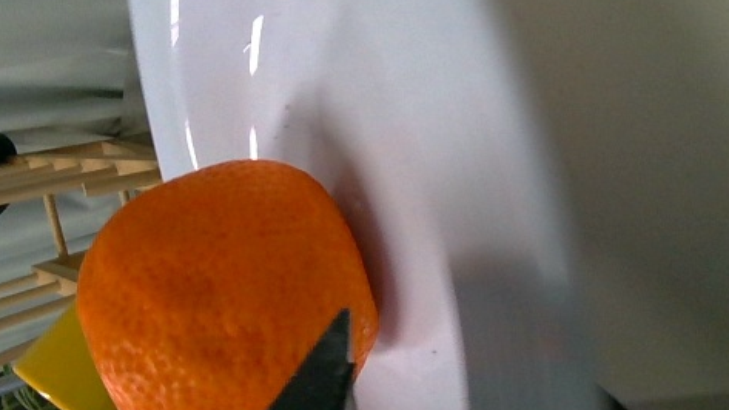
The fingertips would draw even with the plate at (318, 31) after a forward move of 6.7 cm.
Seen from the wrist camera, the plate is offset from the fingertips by 1.9 cm left.
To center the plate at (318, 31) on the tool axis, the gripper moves 1.9 cm left and 2.9 cm up.
